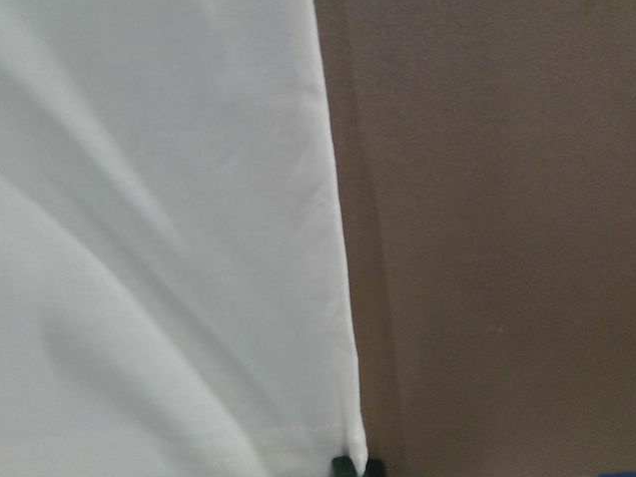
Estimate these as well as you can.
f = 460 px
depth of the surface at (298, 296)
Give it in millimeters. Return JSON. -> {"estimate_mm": 144}
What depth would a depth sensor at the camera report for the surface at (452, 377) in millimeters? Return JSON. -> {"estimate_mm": 146}
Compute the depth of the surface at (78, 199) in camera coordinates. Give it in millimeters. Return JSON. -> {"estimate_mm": 141}
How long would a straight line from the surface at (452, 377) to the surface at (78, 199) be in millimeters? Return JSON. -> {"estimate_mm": 128}
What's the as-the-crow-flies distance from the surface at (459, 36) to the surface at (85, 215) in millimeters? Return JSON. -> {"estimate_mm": 126}
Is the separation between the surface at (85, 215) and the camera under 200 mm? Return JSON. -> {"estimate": true}
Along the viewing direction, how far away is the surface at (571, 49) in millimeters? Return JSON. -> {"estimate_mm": 141}
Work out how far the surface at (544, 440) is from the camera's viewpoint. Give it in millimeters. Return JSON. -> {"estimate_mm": 148}
